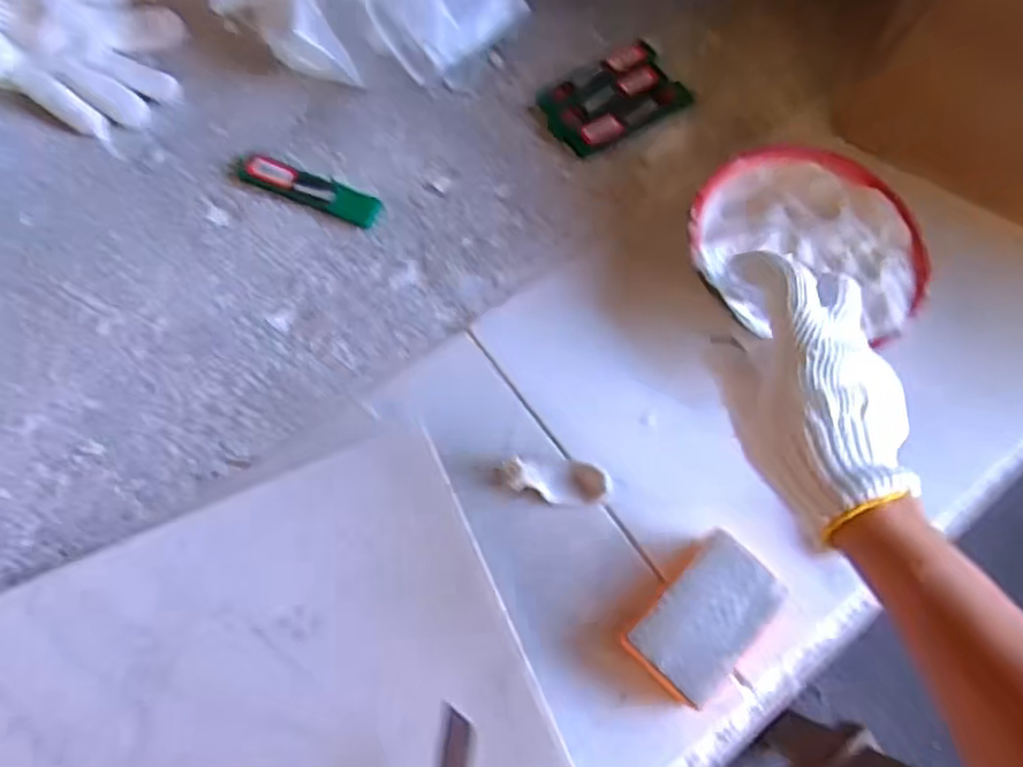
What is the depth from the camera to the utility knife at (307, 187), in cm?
57.5
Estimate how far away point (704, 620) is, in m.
0.435
